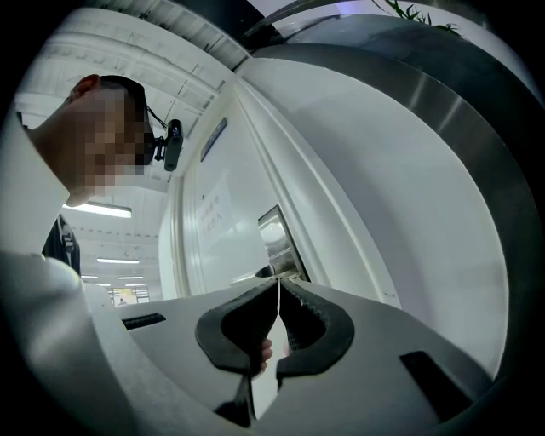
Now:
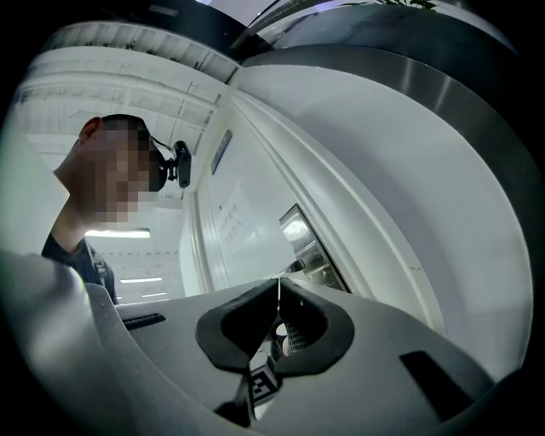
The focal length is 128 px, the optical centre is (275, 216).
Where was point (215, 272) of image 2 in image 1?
[190, 262]
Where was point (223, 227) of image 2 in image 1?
[203, 218]
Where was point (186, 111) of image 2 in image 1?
[186, 93]
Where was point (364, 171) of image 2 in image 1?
[351, 181]
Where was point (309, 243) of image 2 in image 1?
[284, 249]
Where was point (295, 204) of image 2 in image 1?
[276, 206]
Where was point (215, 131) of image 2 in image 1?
[212, 117]
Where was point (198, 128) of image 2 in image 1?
[196, 111]
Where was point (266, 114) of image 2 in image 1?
[262, 107]
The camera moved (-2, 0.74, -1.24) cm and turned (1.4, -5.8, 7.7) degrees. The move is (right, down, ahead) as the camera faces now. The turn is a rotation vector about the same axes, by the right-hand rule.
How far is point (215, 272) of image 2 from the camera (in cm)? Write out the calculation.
Same point in image 1: (190, 262)
Lens distortion: too large to triangulate
Depth ≈ 66.7 cm
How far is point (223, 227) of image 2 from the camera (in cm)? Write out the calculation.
Same point in image 1: (203, 218)
Lens distortion: small
With the camera's turn undone = (203, 218) rotated by (-1.4, 5.8, -7.7) degrees = (220, 229)
Parallax in x = 220 − 223 = -3 px, too small to triangulate
Depth ≈ 59.4 cm
